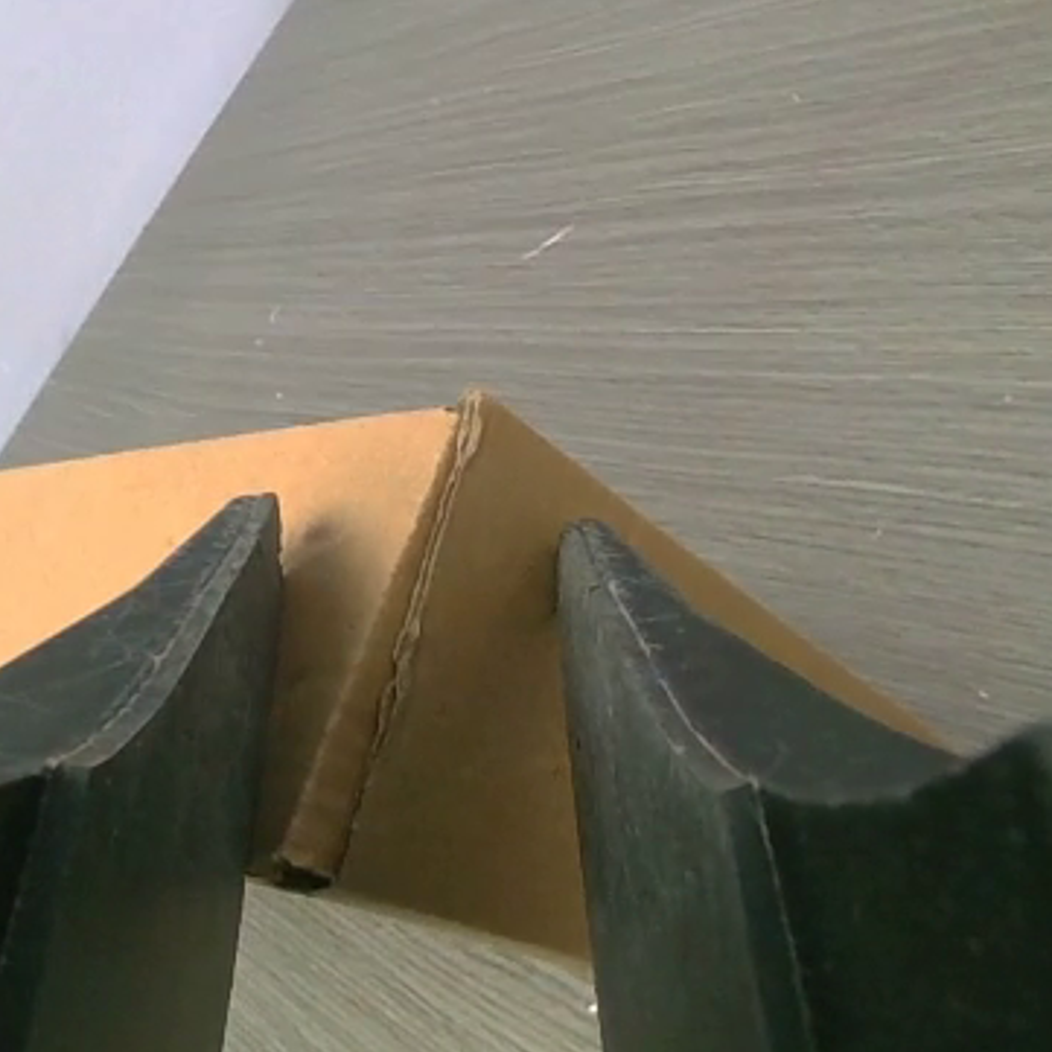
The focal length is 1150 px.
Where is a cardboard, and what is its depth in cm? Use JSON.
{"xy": [418, 767], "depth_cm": 13.3}
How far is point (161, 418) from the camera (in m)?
0.626
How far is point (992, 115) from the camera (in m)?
0.355
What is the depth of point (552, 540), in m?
0.153
